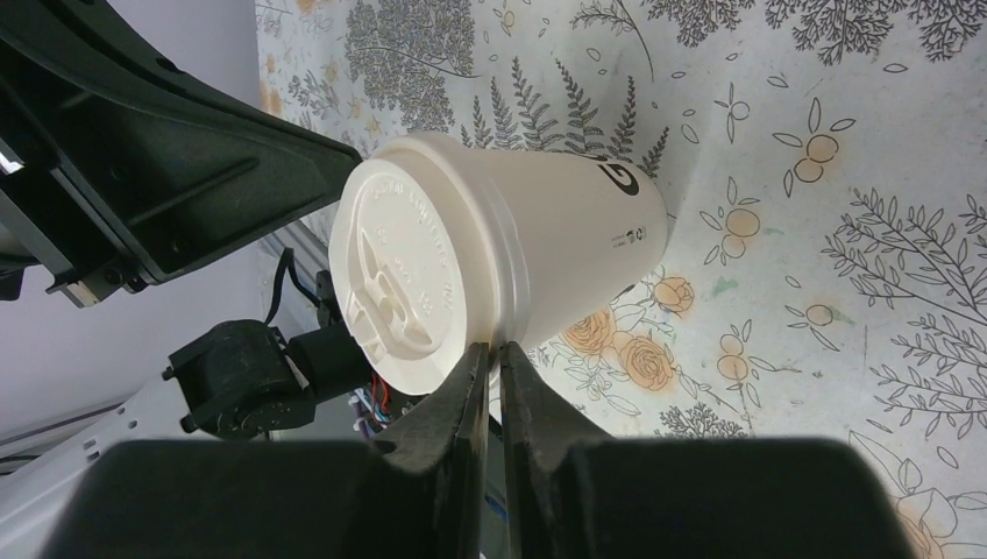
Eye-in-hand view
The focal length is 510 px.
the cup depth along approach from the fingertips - 0.019 meters
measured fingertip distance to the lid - 0.035 meters
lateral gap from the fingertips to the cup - left 0.001 meters
